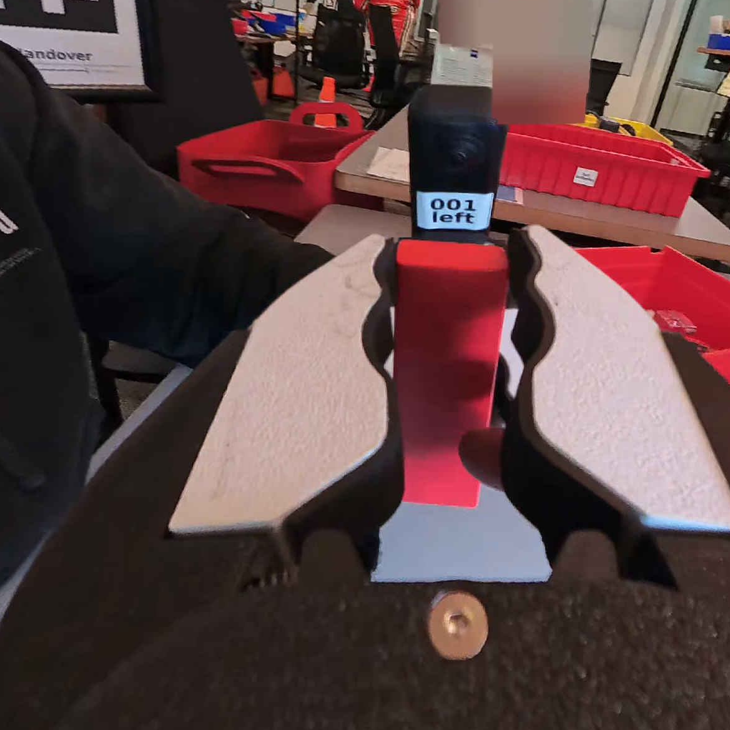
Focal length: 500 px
Taking depth into account, the surface at column 135, row 54 and the surface at column 406, row 376 are 76.5 centimetres apart.
Taking depth into account, the surface at column 249, row 94 and the surface at column 278, row 22 are 426.6 centimetres apart.
Taking depth into account, the surface at column 350, row 626 and the surface at column 383, row 498 are 2.4 centimetres apart.
Of the surface at column 289, row 388 and the surface at column 135, row 54, the one sitting further away is the surface at column 135, row 54.
Taking the surface at column 350, row 626 as the reference, the surface at column 249, row 94 is farther away by 115.9 centimetres.
